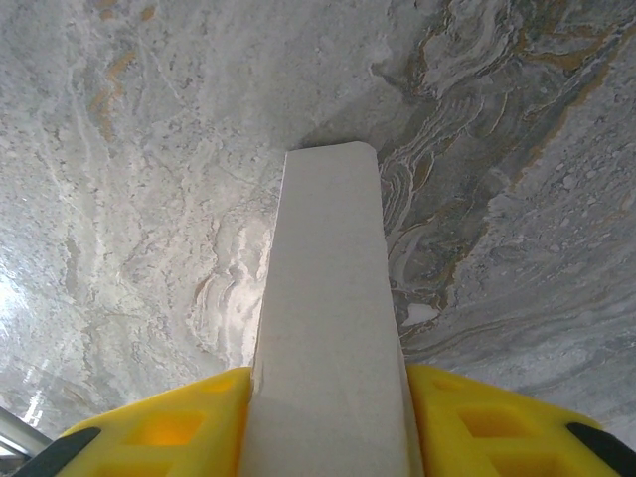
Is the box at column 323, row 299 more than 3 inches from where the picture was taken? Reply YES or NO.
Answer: YES
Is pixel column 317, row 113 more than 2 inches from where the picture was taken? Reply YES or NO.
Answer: YES
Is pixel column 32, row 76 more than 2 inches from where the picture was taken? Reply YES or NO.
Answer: YES
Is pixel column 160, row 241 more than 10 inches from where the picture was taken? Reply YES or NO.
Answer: NO
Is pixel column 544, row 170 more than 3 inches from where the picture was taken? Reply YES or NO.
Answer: YES
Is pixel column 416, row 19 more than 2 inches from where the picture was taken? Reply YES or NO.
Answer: YES
